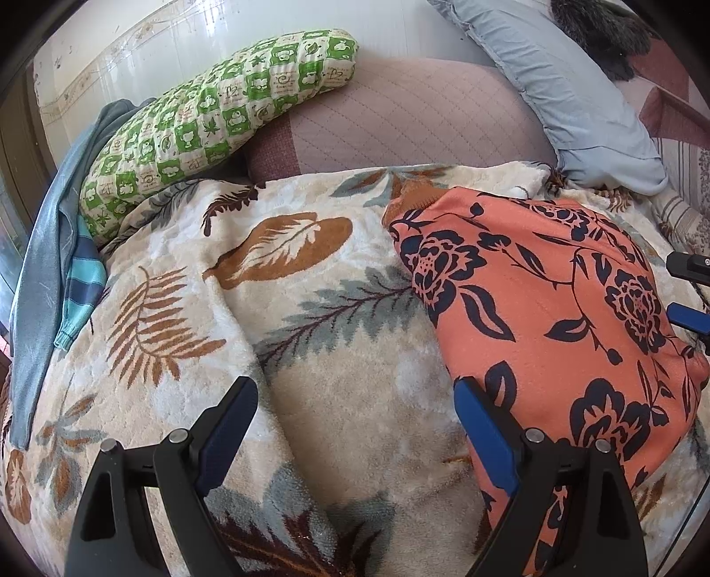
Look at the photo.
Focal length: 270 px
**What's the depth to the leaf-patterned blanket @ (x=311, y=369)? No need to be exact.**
Depth: 17cm.

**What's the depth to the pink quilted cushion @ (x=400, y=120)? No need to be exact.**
Depth: 34cm.

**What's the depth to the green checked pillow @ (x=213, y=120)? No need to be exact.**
Depth: 26cm.

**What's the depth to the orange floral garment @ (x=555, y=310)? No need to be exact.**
Depth: 11cm.

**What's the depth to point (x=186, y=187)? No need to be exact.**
Depth: 31cm.

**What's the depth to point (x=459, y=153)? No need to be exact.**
Depth: 37cm.

